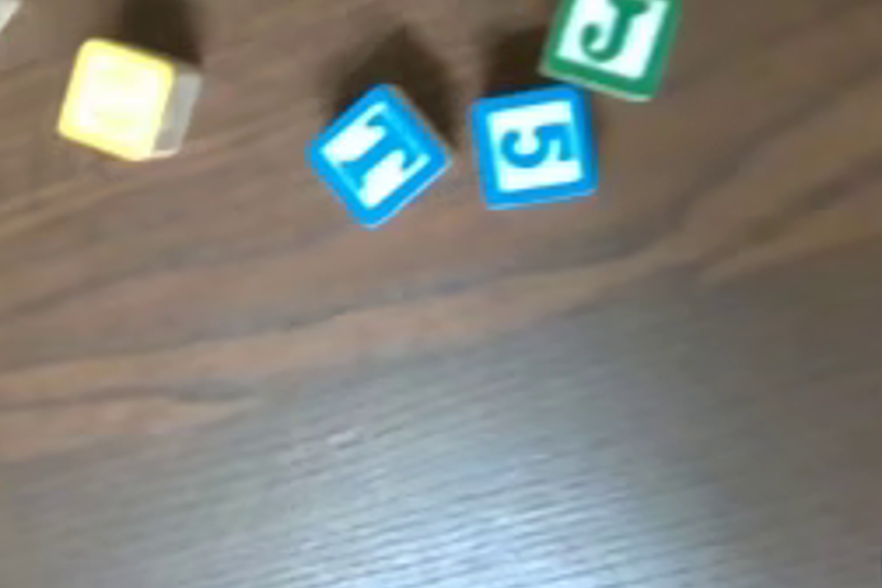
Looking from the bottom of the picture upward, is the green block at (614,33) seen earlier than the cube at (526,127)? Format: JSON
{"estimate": "no"}
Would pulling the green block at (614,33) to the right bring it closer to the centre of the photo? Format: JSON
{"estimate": "no"}
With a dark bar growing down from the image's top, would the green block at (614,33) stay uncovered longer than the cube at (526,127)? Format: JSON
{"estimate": "no"}
